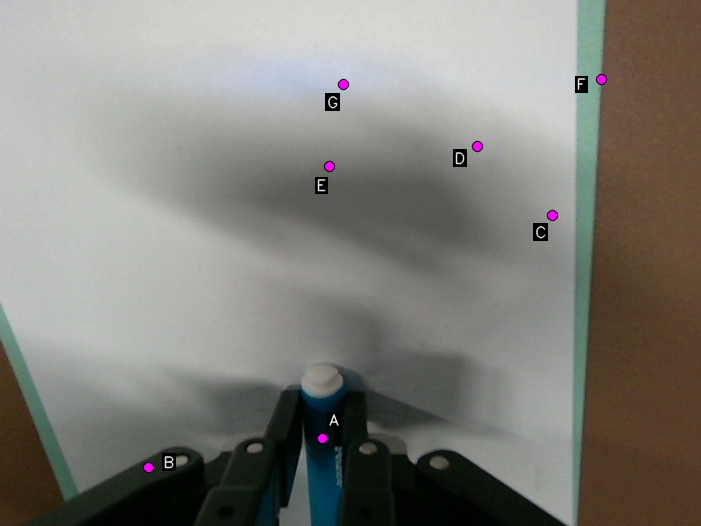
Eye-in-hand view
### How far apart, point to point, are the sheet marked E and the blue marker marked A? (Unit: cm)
Just about 9.5 centimeters.

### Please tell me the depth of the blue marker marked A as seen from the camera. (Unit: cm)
15.0 centimeters, roughly.

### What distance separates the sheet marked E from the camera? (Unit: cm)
13.7 centimeters.

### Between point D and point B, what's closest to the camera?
Looks like point B.

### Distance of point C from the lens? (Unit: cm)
About 13.7 centimeters.

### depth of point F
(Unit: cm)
12.6 centimeters.

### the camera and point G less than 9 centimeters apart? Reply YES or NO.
NO.

